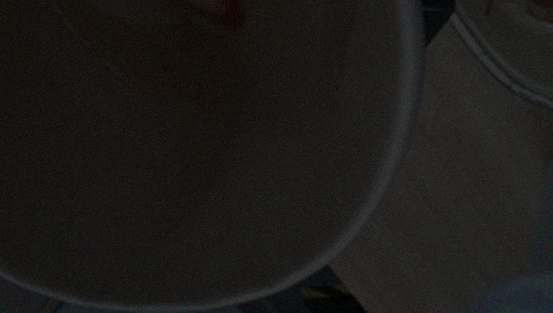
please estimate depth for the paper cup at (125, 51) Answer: roughly 13.7 centimeters
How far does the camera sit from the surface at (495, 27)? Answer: roughly 22.4 centimeters
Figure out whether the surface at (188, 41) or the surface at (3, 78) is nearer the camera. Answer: the surface at (3, 78)
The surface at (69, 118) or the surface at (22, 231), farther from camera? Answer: the surface at (69, 118)
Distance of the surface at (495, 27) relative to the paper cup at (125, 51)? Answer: roughly 15.0 centimeters
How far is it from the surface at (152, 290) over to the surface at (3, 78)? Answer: roughly 4.9 centimeters
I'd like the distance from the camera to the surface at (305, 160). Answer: roughly 10.0 centimeters
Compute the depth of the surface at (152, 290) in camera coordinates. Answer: roughly 10.0 centimeters
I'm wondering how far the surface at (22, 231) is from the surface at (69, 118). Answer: roughly 3.1 centimeters
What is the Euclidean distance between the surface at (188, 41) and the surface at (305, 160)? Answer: roughly 6.0 centimeters
